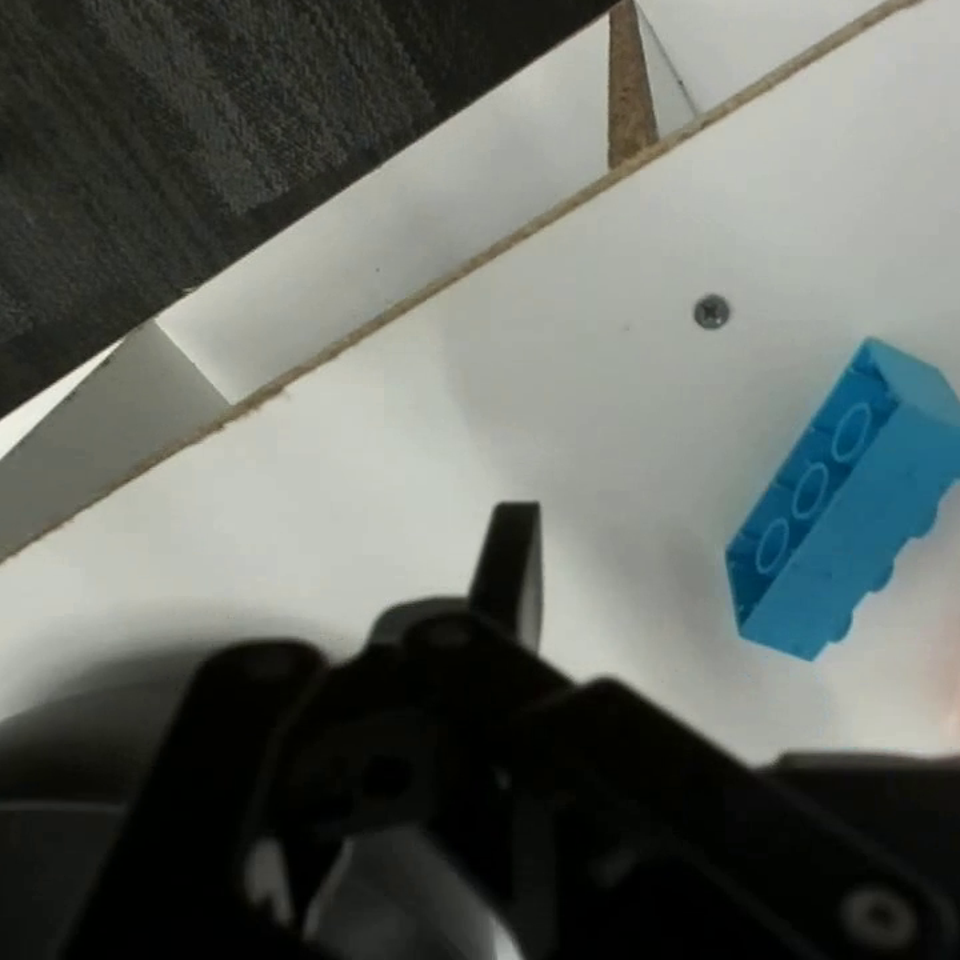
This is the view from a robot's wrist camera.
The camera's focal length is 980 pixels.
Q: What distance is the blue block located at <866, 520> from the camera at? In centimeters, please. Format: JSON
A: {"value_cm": 19.8}
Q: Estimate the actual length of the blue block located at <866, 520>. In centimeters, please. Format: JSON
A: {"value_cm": 7.0}
